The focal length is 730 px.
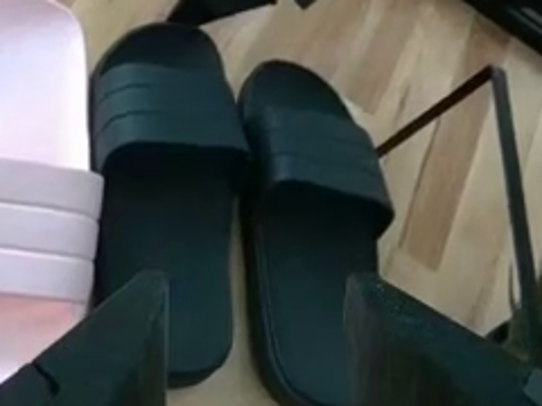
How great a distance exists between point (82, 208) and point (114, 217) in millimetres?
34

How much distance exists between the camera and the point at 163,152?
41.9 cm

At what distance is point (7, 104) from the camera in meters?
0.411

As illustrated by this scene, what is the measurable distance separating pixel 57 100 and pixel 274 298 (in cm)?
17.6

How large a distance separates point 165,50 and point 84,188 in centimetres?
14.1

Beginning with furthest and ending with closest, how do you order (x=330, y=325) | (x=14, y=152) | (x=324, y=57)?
(x=324, y=57), (x=330, y=325), (x=14, y=152)

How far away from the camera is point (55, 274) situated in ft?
1.208

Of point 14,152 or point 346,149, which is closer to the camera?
point 14,152

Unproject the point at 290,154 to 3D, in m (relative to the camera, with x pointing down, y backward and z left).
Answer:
(-0.031, -0.459, -0.011)

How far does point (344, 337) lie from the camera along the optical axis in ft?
1.509

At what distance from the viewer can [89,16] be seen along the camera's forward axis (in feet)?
1.823

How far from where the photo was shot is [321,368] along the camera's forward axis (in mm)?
440

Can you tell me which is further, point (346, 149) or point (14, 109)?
point (346, 149)

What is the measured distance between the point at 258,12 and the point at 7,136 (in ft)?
0.977

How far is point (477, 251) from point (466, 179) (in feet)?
0.226

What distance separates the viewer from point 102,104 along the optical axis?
43.3 centimetres

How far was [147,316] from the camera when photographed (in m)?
0.088

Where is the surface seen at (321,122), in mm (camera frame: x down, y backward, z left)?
(-53, -489, -32)

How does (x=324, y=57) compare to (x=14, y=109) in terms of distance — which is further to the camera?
(x=324, y=57)

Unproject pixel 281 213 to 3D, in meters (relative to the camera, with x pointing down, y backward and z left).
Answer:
(0.006, -0.460, -0.005)

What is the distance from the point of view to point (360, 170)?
47.7 centimetres

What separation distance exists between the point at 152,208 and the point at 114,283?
0.051 m

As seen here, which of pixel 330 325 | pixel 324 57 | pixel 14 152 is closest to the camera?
pixel 14 152
